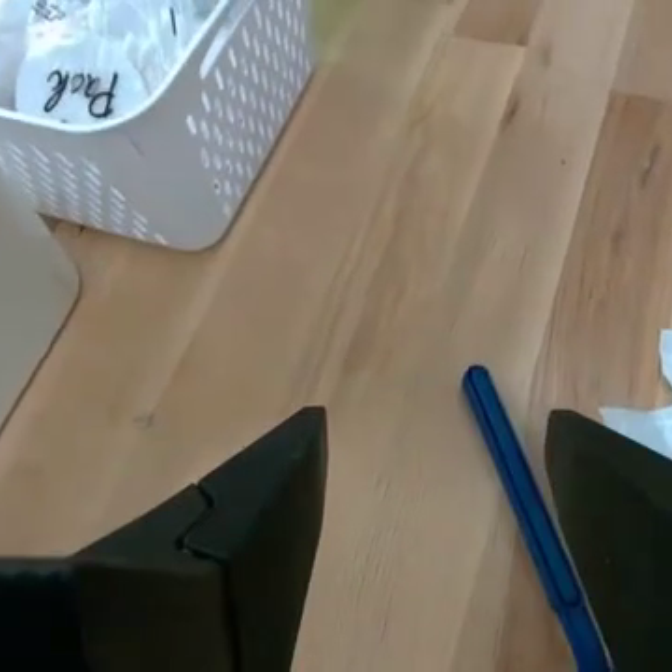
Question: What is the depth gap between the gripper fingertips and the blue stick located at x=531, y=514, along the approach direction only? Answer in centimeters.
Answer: 7.1 cm or so.

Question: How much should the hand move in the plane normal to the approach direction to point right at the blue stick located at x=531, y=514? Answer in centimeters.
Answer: It's 3.8 cm right and 6.6 cm down in the gripper's frame.

